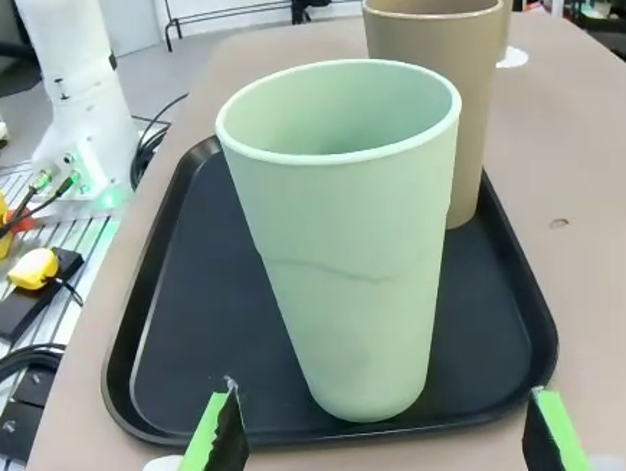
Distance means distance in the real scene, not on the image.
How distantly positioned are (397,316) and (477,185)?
187mm

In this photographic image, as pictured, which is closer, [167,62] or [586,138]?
[586,138]

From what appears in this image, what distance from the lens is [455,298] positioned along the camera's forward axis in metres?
0.313

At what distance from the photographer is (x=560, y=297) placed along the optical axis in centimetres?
30.2

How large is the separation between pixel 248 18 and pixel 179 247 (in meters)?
3.939

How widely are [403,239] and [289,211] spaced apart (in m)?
0.039

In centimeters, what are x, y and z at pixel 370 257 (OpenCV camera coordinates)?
(1.9, 0.7, 17.2)

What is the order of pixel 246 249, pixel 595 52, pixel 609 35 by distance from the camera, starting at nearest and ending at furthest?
pixel 246 249 → pixel 595 52 → pixel 609 35

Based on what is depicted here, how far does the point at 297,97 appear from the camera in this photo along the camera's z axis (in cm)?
21.3

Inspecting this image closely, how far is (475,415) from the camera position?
9.53 inches

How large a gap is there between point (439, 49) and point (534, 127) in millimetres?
252

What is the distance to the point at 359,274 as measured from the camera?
17.8 centimetres

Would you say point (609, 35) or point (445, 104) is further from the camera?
point (609, 35)

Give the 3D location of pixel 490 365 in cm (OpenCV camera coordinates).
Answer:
(9.7, 7.2, 27.0)

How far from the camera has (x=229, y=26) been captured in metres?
3.944

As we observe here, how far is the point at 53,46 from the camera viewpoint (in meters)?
0.616

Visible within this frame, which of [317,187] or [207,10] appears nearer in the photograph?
[317,187]

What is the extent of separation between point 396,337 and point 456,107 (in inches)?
3.79

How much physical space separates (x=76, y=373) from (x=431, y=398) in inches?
8.70

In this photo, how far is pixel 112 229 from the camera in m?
0.690

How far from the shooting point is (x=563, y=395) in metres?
0.248

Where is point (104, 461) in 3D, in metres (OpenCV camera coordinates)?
(-0.118, 0.122, 0.254)

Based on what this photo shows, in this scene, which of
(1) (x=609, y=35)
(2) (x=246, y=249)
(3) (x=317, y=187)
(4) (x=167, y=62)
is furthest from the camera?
(4) (x=167, y=62)
